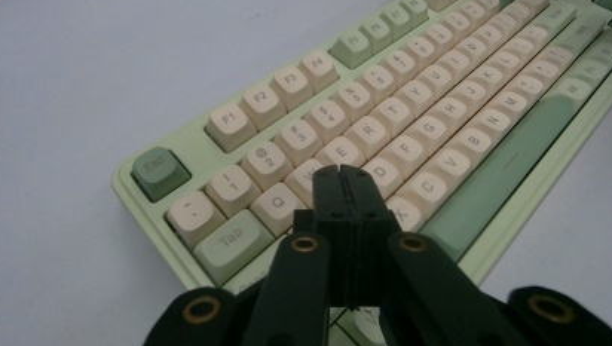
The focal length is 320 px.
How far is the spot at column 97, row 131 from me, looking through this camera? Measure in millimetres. About 191 millimeters
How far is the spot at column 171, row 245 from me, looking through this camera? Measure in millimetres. About 125 millimeters
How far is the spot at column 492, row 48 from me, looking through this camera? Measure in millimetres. About 194 millimeters
